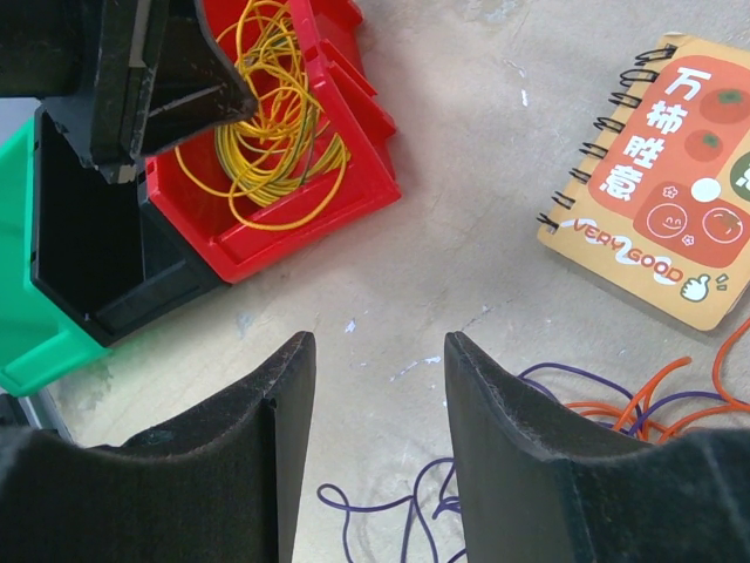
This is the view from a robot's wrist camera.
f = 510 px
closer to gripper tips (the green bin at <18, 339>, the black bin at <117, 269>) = The black bin
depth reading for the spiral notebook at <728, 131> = 20 cm
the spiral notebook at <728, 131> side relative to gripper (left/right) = Right
